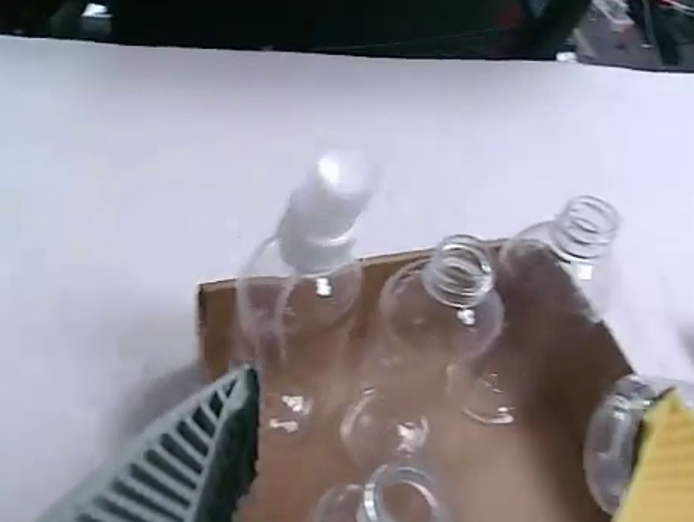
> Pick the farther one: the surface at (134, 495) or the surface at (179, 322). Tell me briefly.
My answer is the surface at (179, 322).
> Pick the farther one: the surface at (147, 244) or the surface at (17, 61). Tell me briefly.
My answer is the surface at (17, 61).
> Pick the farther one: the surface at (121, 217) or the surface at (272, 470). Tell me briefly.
My answer is the surface at (121, 217).
